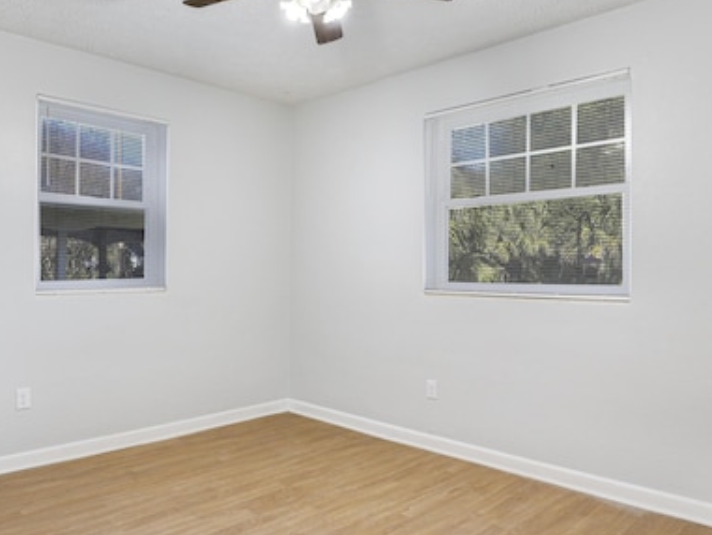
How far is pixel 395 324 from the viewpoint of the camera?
406 cm

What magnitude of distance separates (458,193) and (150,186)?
2124 millimetres

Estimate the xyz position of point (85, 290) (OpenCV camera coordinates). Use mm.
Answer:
(-1738, 149, 3507)

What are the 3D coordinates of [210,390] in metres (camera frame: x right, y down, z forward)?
(-1.09, 0.91, 4.16)

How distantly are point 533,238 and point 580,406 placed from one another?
993 mm

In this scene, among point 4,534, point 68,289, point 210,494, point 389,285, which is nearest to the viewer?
point 4,534

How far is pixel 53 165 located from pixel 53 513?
2.01 metres

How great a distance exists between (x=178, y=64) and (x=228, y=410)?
98.9 inches

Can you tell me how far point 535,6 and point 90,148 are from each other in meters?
2.76

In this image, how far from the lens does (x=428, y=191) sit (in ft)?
12.8

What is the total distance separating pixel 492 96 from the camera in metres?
3.58

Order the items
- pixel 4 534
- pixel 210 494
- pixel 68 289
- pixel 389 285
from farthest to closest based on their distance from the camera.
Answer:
pixel 389 285, pixel 68 289, pixel 210 494, pixel 4 534

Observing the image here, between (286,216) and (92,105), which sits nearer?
(92,105)

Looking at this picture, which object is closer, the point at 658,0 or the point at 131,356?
the point at 658,0

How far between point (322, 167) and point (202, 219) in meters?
1.04

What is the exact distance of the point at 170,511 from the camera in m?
2.70

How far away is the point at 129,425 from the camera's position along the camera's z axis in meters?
3.68

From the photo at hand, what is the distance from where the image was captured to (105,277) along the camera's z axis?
12.1 ft

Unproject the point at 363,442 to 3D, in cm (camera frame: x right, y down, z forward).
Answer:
(4, 120, 395)

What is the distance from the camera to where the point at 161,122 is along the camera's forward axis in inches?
153

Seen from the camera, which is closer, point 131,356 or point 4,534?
point 4,534

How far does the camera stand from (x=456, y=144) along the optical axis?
3863mm

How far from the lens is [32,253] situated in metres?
3.24
